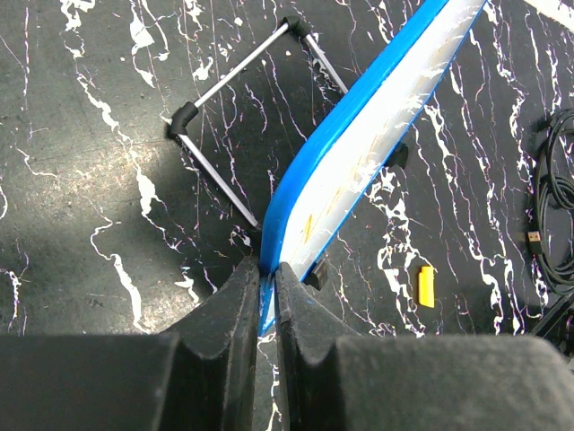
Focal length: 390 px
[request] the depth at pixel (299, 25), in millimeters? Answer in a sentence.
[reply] Pixel (299, 25) has a depth from the camera of 329 mm.
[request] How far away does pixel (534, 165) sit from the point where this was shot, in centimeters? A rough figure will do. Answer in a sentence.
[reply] From where the picture was taken, pixel (534, 165) is about 54 cm away.
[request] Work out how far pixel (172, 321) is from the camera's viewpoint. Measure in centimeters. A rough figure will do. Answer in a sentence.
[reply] Pixel (172, 321) has a depth from the camera of 27 cm.
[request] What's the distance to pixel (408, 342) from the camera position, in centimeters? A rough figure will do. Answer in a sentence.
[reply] The z-distance from the camera to pixel (408, 342) is 3 cm.
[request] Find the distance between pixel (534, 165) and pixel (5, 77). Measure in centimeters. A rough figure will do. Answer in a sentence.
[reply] The distance from pixel (534, 165) to pixel (5, 77) is 60 cm.
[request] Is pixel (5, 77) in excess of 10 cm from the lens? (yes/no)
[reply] yes
